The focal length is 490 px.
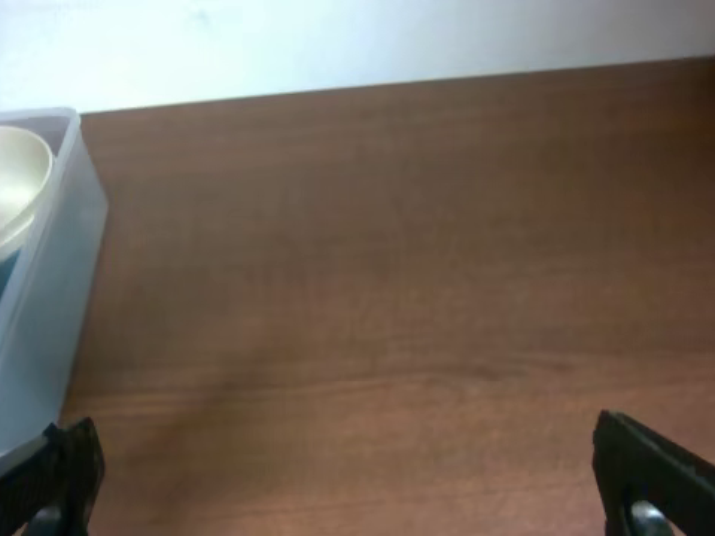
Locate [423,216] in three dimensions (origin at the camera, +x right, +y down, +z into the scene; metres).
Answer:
(0.060, -0.047, 0.448)

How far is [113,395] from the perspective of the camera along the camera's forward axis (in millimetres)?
328

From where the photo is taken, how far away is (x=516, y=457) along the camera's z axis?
300 mm

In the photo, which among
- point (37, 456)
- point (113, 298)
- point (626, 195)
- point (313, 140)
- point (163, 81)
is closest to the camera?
point (37, 456)

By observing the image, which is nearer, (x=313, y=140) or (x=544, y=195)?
(x=544, y=195)

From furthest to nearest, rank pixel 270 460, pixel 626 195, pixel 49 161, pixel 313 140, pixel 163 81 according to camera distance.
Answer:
pixel 163 81 → pixel 313 140 → pixel 626 195 → pixel 49 161 → pixel 270 460

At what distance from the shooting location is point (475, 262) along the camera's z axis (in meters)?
0.408

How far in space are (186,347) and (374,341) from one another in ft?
0.458

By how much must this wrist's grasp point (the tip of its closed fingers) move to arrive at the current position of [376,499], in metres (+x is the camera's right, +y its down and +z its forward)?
(0.016, 0.101, 0.189)

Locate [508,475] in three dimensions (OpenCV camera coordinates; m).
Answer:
(0.090, 0.124, 0.293)

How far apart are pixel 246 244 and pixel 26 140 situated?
20.1 centimetres

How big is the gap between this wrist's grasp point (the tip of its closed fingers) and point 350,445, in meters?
0.224

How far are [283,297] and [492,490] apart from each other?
20.2 cm

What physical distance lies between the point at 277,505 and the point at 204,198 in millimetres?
299

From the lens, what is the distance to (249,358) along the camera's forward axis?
348 mm

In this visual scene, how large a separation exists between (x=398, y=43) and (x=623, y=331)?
0.417 m

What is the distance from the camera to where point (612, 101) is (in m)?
0.578

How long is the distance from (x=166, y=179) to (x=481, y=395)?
37.2 cm

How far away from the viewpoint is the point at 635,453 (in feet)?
0.266

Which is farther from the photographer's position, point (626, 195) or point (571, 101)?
point (571, 101)

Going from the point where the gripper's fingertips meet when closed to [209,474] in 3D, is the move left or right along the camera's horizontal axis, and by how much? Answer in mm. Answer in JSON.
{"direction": "left", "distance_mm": 87}

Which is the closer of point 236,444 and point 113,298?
point 236,444

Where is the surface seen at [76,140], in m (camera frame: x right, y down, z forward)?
(-0.231, -0.105, 0.384)

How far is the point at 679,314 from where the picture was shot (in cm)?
37.1

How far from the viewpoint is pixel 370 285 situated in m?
0.394

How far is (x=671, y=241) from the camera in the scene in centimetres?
42.3

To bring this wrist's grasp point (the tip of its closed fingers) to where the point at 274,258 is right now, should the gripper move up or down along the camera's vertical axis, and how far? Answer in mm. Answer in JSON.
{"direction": "up", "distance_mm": 43}
